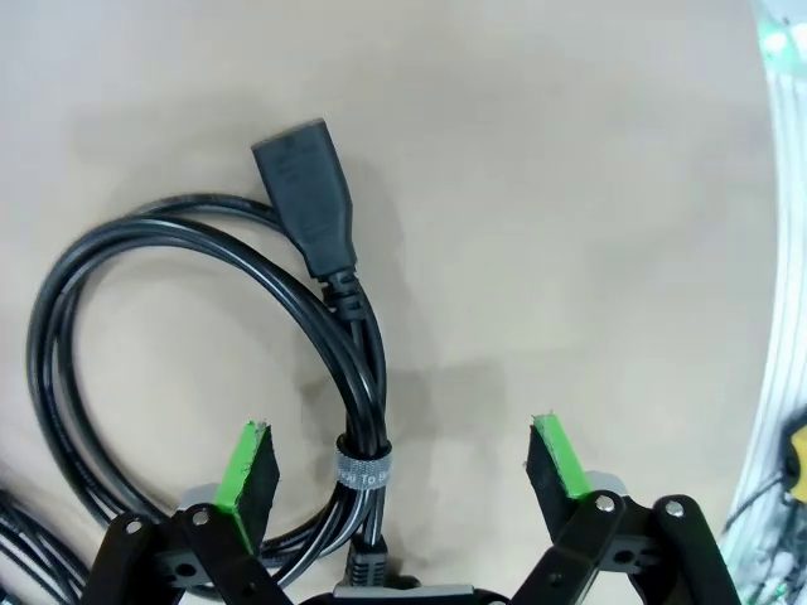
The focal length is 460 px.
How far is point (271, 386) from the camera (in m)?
0.160
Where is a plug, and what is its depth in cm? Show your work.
Location: (298, 163)
Endpoints: (277, 215), (347, 189)
Apparent span = √((347 - 277)² + (215 - 189)²) = 75 px
True span ≈ 2.1 cm
Depth = focal length · true span / apparent span = 460 · 2.1 / 75 = 12.9 cm
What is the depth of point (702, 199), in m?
0.157
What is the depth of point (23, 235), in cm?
14.0
